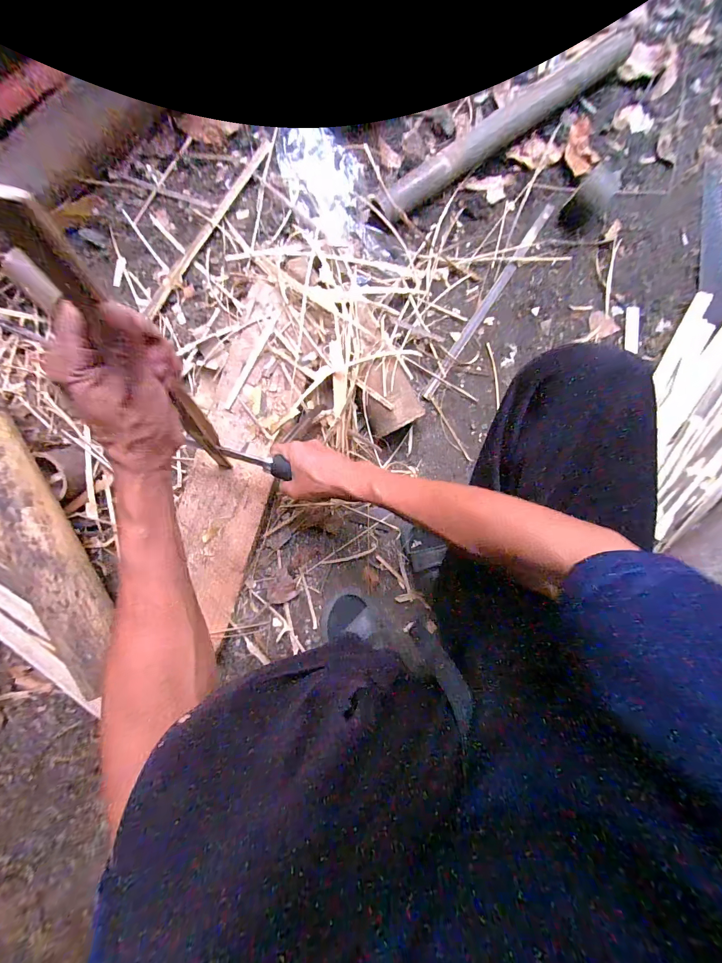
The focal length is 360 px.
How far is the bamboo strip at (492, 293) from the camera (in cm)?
59.3
